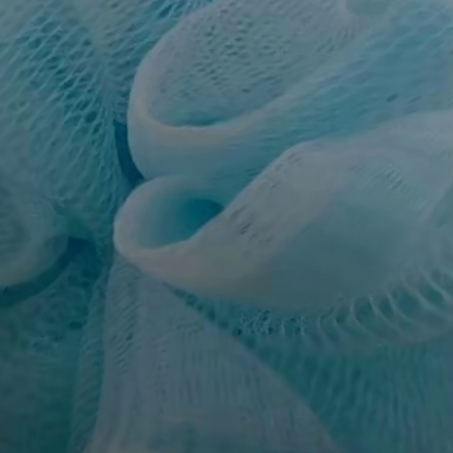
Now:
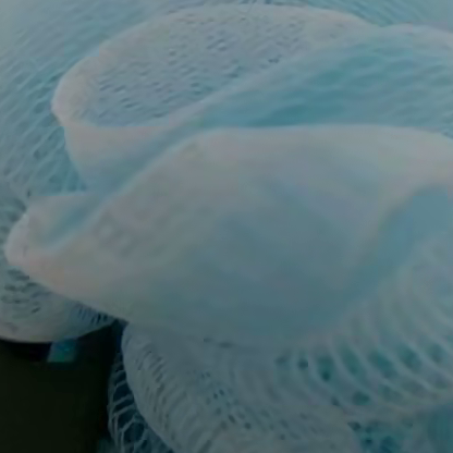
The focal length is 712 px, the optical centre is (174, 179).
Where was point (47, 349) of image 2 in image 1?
moved
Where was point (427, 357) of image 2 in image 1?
moved
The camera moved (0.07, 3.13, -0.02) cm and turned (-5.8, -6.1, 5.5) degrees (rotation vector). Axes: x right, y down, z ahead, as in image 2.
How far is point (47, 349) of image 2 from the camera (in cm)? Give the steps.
In image 1: it moved, so can't triangulate
Depth by eye ≈ 9.5 cm
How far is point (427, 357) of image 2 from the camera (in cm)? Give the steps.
In image 1: it moved, so can't triangulate
Depth by eye ≈ 7.6 cm
